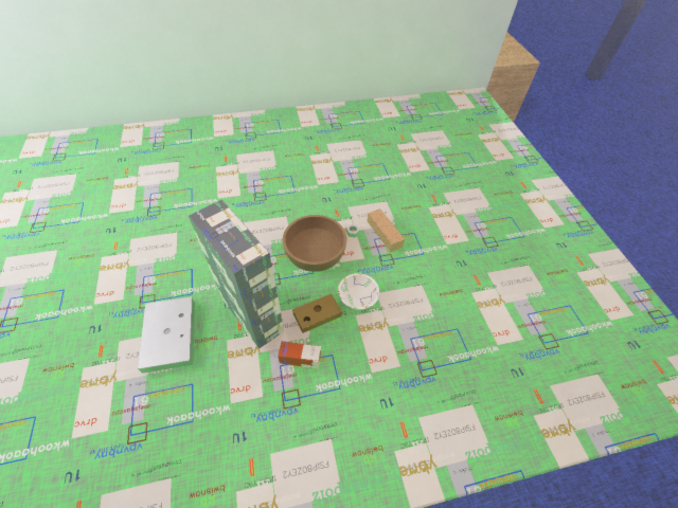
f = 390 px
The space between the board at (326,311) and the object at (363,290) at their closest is 8 mm.
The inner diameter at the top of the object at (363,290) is 53 mm.
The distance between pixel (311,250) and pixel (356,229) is 84 mm.
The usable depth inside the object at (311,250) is 24 mm.
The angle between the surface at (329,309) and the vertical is 89 deg.
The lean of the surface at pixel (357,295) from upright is 90 deg.
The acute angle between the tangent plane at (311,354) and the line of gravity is 89 deg.
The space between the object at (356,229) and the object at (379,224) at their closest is 23 mm.
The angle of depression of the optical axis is 53 deg.
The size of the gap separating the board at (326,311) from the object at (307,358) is 25 mm.
